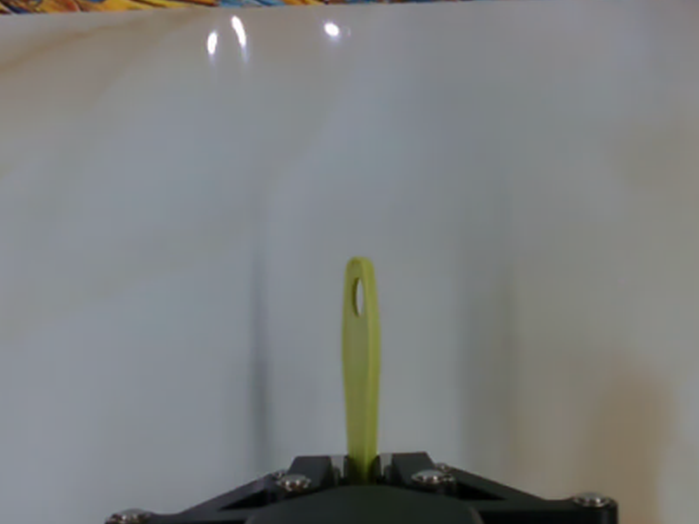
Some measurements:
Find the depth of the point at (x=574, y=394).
31 centimeters
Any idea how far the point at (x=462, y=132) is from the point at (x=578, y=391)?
12 centimeters
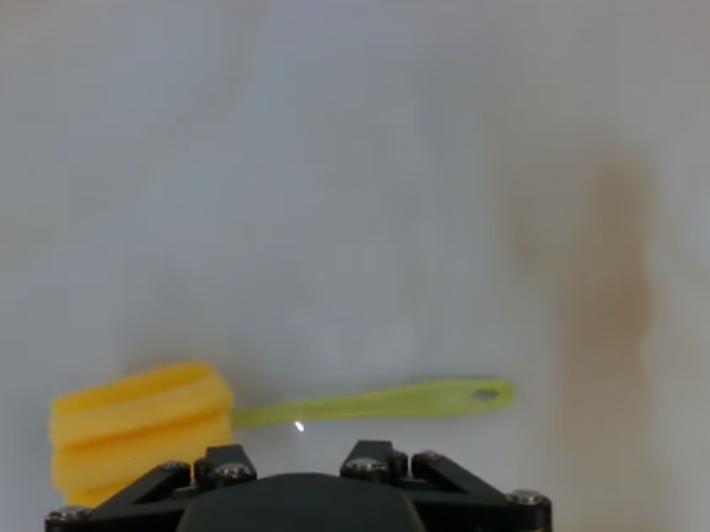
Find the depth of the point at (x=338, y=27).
34 centimeters
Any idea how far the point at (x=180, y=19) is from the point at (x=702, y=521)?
33 centimeters
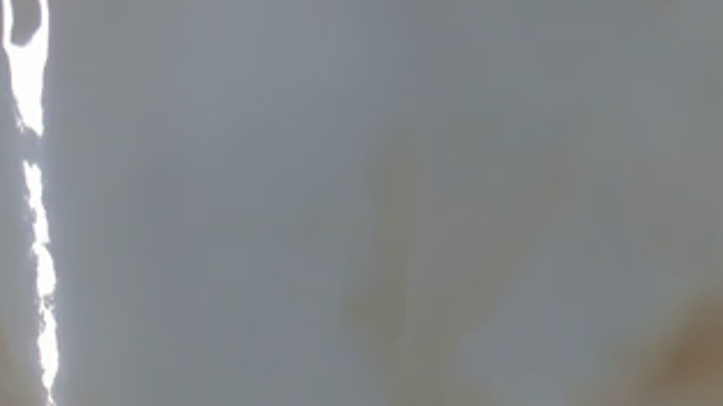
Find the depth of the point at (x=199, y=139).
46 centimeters
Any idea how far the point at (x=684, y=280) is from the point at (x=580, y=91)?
9 centimeters
